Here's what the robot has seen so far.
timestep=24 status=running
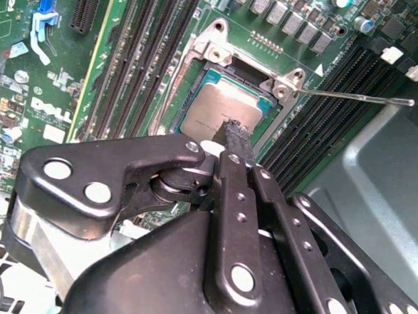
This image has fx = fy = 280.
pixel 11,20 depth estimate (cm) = 12.5
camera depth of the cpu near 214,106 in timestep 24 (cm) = 17.5
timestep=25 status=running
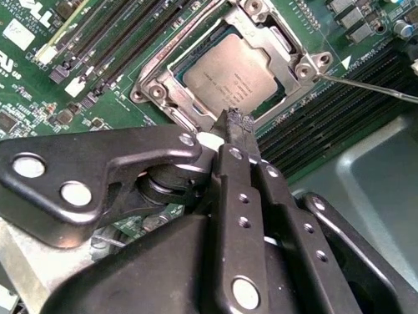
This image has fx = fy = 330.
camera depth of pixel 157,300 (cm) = 6.3
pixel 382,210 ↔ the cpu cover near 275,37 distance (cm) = 11.1
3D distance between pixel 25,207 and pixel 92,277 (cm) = 2.1
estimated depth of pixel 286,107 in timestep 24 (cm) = 18.2
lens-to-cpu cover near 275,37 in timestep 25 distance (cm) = 17.2
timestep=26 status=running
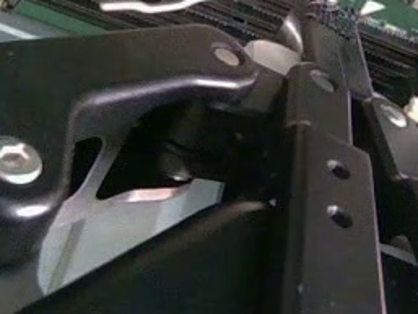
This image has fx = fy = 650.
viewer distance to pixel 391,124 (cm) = 12.1
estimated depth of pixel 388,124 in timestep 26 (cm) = 12.0
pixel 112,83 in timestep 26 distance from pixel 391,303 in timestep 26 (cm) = 4.8
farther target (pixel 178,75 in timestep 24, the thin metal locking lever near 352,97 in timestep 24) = pixel 178,75 in timestep 24
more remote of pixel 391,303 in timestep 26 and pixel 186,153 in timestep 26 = pixel 186,153 in timestep 26
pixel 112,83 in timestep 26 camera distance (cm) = 9.3
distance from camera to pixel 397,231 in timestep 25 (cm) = 16.9
